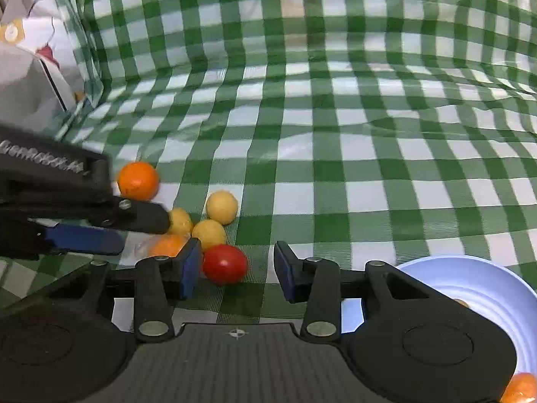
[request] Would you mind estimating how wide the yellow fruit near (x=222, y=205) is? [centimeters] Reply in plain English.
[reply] To fit around the yellow fruit near (x=222, y=205), the fingers should spread 2.6 cm.
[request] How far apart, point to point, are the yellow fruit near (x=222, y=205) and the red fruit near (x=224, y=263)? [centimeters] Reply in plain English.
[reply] The red fruit near (x=224, y=263) lies at a distance from the yellow fruit near (x=222, y=205) of about 5.2 cm.
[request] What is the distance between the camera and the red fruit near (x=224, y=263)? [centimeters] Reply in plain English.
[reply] Along the camera's viewing axis, the red fruit near (x=224, y=263) is 18.7 cm out.
